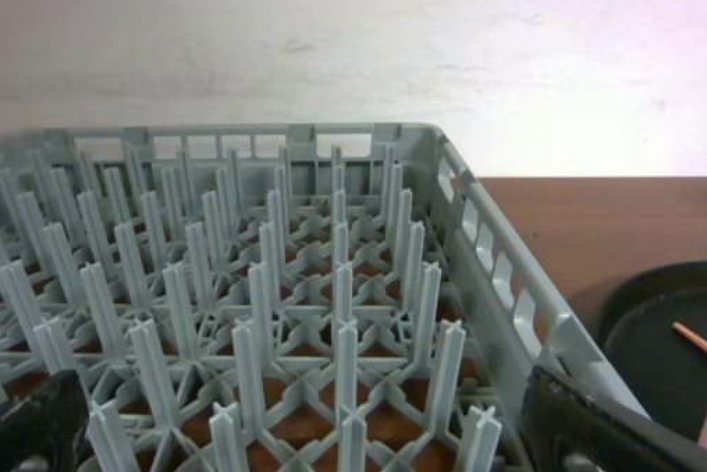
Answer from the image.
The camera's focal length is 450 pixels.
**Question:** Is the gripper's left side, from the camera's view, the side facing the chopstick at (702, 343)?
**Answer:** no

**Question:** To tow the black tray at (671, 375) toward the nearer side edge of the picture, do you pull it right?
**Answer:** yes

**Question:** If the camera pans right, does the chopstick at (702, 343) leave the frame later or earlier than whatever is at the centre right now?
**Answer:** later

